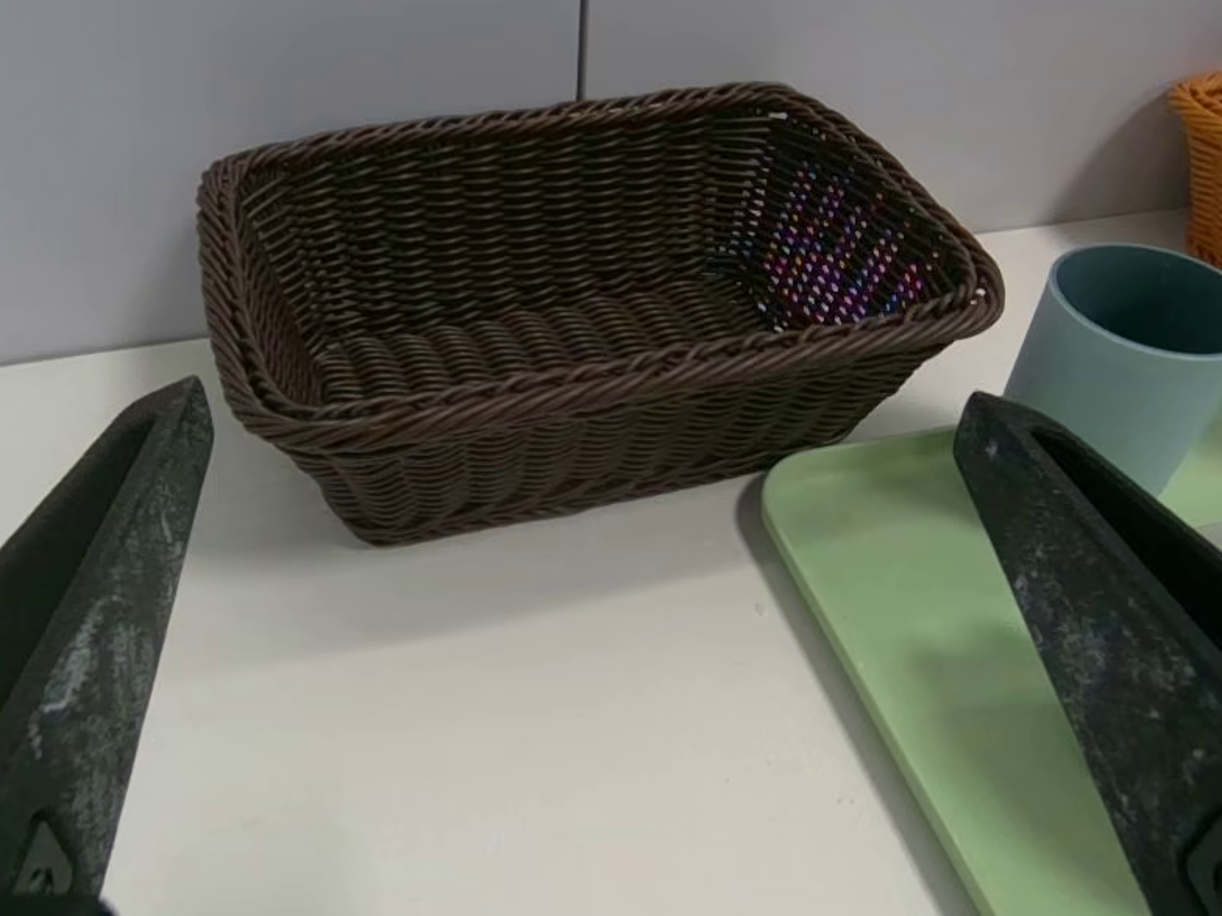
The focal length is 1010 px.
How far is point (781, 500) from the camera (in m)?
0.42
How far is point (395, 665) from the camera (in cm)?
37.5
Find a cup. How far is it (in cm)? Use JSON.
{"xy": [1160, 319], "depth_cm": 38.6}
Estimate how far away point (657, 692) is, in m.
0.36
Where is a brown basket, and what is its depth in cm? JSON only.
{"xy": [576, 303], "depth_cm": 52.5}
